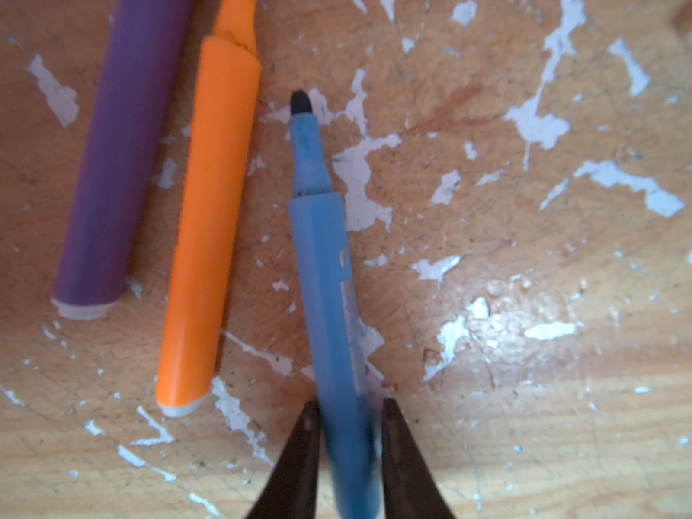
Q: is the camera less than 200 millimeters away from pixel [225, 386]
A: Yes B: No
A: A: Yes
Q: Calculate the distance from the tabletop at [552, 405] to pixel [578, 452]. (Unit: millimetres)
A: 19 millimeters
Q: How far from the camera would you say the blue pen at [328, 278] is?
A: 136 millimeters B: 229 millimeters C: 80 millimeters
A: C: 80 millimeters
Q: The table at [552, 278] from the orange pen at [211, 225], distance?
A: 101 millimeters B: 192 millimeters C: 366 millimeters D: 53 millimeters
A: A: 101 millimeters
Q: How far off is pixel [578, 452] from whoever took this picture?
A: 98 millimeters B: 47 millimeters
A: A: 98 millimeters
